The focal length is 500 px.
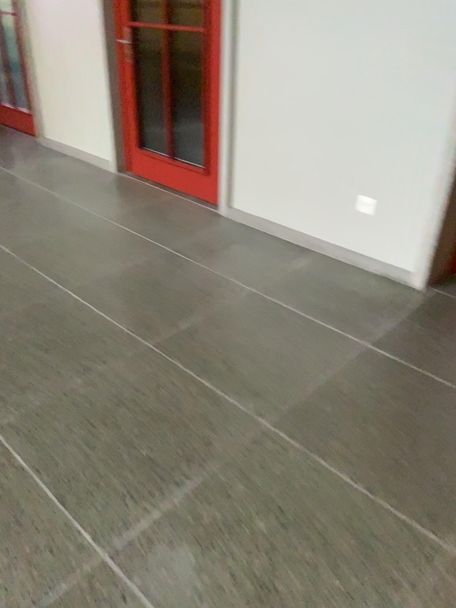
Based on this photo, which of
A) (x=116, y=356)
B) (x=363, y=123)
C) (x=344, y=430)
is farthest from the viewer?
(x=363, y=123)

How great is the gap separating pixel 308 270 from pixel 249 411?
3.91 ft

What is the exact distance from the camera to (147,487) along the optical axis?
1.57 m

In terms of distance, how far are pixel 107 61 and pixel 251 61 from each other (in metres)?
1.50

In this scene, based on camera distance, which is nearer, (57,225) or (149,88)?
(57,225)

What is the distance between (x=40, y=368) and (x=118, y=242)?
1.22m

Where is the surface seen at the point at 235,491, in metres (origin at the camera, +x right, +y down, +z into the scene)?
(0.03, 0.60, 1.56)

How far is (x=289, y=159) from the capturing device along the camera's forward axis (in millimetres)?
2988

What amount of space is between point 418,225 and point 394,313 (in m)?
0.48

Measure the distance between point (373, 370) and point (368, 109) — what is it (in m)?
1.33

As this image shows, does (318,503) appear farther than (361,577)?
Yes

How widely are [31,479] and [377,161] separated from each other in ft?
7.04

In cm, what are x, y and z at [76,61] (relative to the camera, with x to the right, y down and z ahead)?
(-125, -195, 418)

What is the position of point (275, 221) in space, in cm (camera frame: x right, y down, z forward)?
(31, -49, 321)

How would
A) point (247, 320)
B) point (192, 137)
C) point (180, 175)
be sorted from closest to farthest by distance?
point (247, 320)
point (180, 175)
point (192, 137)

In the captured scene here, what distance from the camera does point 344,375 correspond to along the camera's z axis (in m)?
2.05

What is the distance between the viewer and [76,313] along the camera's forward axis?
2.41 m

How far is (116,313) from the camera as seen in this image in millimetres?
2410

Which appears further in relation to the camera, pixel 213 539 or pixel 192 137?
pixel 192 137

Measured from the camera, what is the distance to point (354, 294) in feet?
8.57

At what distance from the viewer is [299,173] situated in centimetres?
298

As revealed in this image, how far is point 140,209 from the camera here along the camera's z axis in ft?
11.8

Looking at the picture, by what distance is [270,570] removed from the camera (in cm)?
134
